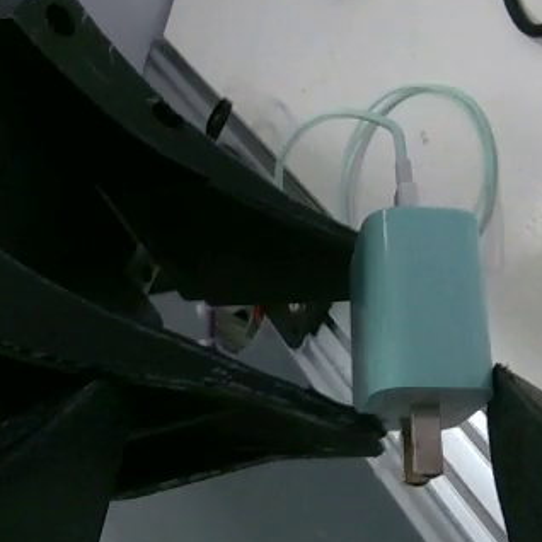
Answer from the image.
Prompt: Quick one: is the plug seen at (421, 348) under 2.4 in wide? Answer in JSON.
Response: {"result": true}

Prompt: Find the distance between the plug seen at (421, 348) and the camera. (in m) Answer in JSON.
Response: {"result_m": 0.139}

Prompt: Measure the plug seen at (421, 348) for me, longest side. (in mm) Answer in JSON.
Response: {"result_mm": 60}

